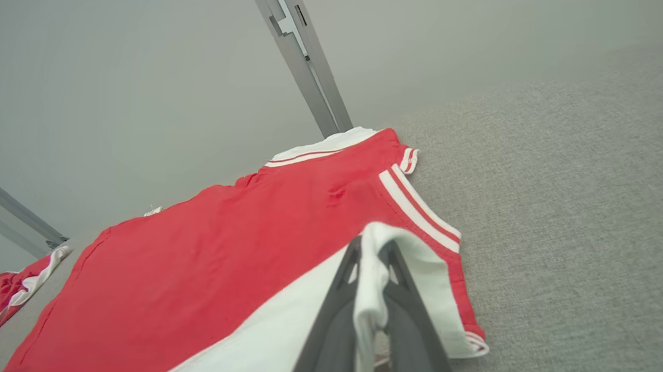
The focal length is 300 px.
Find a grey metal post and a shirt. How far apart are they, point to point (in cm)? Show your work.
Grey metal post: at (306, 67), depth ≈ 62.1 cm
Shirt: at (226, 257), depth ≈ 26.1 cm
Gap across the image ≈ 34.7 cm
Depth gap = 62.1 - 26.1 = 36.0 cm
Total distance = √(gap across the image² + depth gap²) = √(34.7² + 36.0²) = 50.0 cm
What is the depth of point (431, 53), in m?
0.59
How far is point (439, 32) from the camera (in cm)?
57.0
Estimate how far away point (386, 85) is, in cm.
63.9
